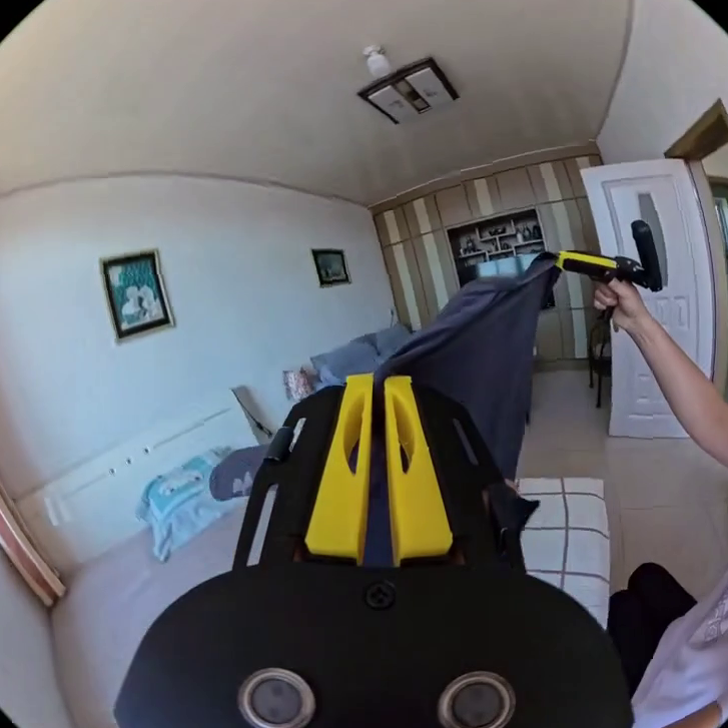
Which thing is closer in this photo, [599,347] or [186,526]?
[186,526]

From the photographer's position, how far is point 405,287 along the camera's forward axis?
406.0 cm

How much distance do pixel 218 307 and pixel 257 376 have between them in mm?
651

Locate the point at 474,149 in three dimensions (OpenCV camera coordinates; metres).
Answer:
(1.194, -2.376, 2.452)

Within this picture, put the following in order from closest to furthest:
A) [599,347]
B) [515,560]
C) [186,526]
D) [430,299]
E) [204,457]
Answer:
[515,560]
[186,526]
[204,457]
[599,347]
[430,299]

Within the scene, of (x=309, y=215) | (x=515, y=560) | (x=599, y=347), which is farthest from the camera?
(x=309, y=215)

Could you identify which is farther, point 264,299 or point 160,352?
point 264,299

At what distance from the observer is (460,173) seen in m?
3.095

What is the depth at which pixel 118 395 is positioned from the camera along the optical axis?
1426 mm

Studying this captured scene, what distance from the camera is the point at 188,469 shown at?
1539 millimetres

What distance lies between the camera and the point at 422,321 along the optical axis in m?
4.083

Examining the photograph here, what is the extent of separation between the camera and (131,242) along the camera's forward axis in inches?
61.10

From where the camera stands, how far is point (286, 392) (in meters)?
2.420

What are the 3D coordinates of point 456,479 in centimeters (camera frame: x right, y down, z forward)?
(2.6, 3.3, 7.4)

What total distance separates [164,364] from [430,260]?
11.192 ft

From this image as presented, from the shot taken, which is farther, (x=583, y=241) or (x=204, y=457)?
(x=583, y=241)

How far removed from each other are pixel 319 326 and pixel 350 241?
138.2 cm

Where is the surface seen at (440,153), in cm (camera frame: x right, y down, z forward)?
(81.5, -230.3, 252.7)

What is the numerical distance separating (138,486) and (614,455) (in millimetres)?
3342

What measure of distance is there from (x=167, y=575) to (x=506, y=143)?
4410mm

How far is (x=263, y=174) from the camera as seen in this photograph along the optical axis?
2.355 metres

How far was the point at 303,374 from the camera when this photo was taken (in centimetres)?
237.3

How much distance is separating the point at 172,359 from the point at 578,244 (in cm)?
426.1
